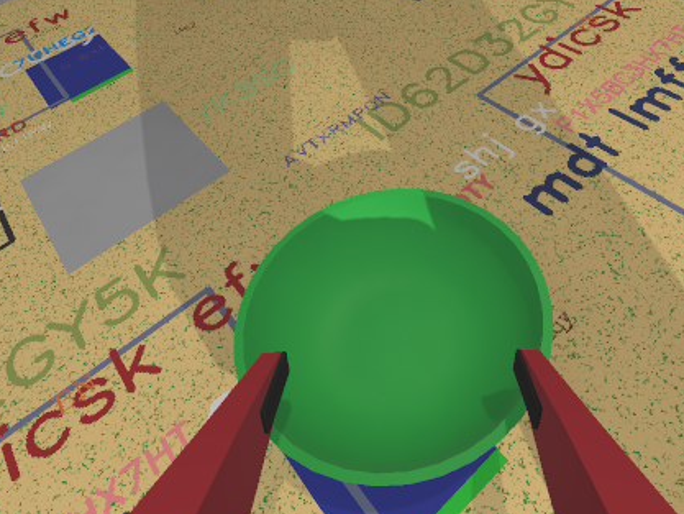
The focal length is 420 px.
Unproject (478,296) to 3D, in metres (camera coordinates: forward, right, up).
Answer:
(0.151, 0.052, -0.015)

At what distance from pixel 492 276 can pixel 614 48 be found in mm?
174

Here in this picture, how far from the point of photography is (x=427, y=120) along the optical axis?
0.220m

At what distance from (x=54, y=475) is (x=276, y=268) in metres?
0.106

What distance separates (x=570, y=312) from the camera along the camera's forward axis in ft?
0.479

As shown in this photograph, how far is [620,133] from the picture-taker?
18.5 cm

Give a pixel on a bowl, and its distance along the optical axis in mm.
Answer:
(396,334), 155 mm

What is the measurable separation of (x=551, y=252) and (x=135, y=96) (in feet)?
0.869

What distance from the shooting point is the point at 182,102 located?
0.276 metres

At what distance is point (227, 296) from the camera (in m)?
0.189

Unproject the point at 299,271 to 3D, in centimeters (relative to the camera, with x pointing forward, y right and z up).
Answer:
(16.3, -1.4, -0.6)

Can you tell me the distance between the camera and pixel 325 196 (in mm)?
208

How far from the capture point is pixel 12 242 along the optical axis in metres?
0.239

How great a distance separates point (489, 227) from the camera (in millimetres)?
142
